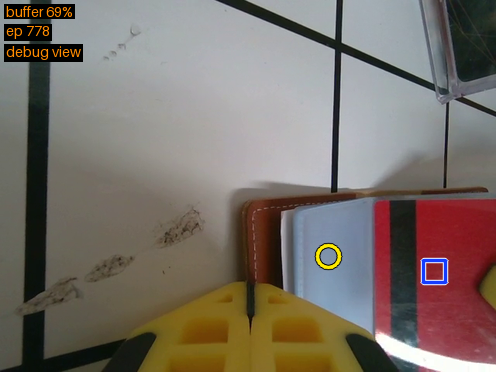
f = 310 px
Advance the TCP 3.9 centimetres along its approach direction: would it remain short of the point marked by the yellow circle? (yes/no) no
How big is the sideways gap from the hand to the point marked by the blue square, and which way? 7.8 centimetres to the right
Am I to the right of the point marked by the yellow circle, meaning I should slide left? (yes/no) no
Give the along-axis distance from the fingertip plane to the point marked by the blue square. 3.1 centimetres
